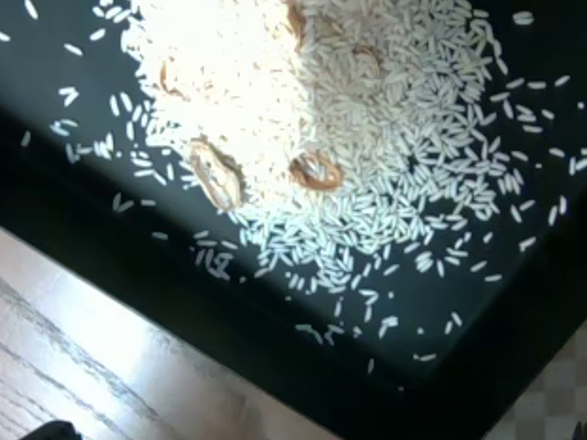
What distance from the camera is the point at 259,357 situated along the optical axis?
0.699ft

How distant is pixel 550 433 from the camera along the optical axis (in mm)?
245

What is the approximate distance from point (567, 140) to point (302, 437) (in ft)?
0.509

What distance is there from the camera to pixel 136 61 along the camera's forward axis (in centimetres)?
21.3

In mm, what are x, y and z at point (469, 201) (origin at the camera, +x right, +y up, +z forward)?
(65, 7, 223)

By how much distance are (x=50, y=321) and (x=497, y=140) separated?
0.181 meters

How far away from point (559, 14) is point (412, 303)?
0.378ft

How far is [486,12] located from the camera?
20.7 cm

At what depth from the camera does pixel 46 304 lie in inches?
9.34

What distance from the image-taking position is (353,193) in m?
0.222

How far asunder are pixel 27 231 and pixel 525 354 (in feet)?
0.559

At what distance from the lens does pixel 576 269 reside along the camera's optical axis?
21.3 centimetres

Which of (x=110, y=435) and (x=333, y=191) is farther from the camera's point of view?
(x=110, y=435)

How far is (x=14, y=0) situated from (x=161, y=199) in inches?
3.18

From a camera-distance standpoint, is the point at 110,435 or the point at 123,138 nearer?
the point at 123,138

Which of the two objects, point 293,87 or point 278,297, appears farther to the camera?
point 278,297

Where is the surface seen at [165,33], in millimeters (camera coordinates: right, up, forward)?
(-43, 63, 210)

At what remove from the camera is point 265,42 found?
20.9cm

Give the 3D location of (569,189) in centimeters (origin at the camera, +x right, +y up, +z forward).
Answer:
(10.2, 1.1, 22.2)

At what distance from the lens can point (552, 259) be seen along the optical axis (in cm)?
22.3

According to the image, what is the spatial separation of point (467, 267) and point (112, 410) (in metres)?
0.152
